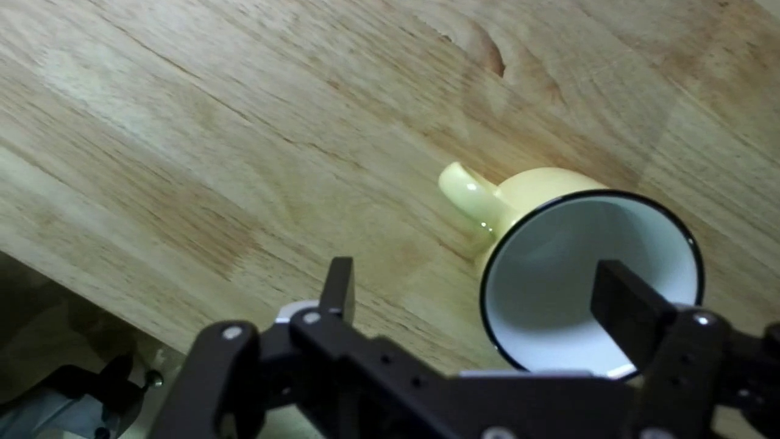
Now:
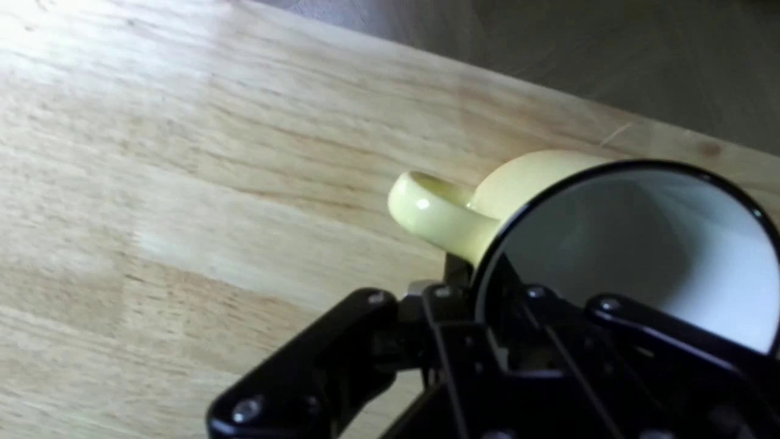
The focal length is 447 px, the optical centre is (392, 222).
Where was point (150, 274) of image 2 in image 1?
out of view
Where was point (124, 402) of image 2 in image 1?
out of view
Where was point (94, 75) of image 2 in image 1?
out of view
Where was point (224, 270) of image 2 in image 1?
out of view
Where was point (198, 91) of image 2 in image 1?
out of view
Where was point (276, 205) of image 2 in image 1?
out of view
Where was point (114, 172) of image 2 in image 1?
out of view
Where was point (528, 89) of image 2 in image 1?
out of view
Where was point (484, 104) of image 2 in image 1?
out of view
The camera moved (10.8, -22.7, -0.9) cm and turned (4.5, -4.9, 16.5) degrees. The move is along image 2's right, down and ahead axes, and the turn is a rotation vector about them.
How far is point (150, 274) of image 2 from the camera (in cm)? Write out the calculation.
In image 1: out of view, so can't triangulate
Depth by eye ≈ 24.0 cm
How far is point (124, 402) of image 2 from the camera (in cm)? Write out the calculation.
In image 1: out of view, so can't triangulate
Depth by eye ≈ 26.0 cm
